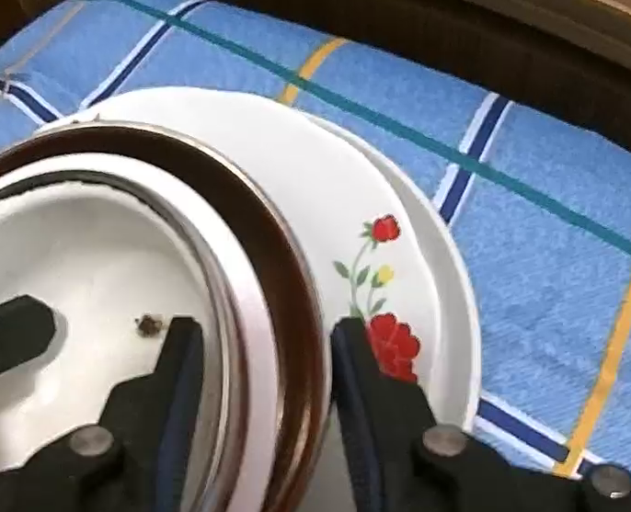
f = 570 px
depth to pixel (612, 401) (inches):
6.7
pixel (598, 485) depth (inches):
2.9
pixel (217, 295) vs pixel (515, 418) nearer camera:
pixel (217, 295)
